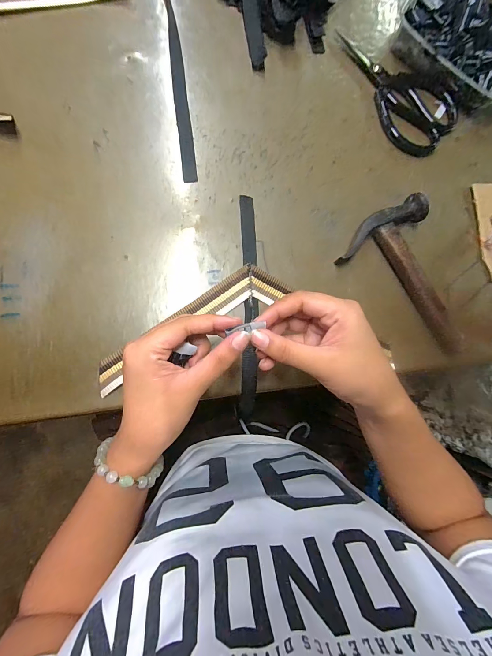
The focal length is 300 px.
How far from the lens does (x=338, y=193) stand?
0.36 metres

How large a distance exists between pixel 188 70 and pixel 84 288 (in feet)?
0.92

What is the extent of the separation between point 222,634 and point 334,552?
8.7cm

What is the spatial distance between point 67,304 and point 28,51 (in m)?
0.28

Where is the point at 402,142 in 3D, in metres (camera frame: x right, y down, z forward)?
(0.199, -0.235, 0.379)

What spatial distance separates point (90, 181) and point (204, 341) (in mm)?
226

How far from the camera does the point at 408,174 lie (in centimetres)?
37.6

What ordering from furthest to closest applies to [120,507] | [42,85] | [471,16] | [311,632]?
[471,16] → [42,85] → [120,507] → [311,632]

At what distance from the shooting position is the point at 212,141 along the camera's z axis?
0.34 m

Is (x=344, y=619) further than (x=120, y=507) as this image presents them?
No

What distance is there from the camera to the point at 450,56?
1.189 feet

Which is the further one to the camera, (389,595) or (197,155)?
(197,155)

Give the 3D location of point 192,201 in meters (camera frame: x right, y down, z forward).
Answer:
(-0.059, -0.141, 0.333)

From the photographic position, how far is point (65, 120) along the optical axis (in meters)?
0.32

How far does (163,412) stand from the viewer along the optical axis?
209mm

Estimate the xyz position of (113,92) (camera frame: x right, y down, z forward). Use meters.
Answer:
(-0.148, -0.264, 0.335)

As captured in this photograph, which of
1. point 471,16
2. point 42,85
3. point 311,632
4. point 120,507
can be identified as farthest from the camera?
point 471,16

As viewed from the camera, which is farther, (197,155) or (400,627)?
(197,155)

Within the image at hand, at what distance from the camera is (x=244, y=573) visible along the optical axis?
0.654ft

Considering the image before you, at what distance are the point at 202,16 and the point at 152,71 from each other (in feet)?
0.33

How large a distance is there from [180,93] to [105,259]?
211 millimetres

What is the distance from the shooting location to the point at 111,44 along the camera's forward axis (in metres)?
0.34

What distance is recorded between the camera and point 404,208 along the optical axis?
34.1 cm
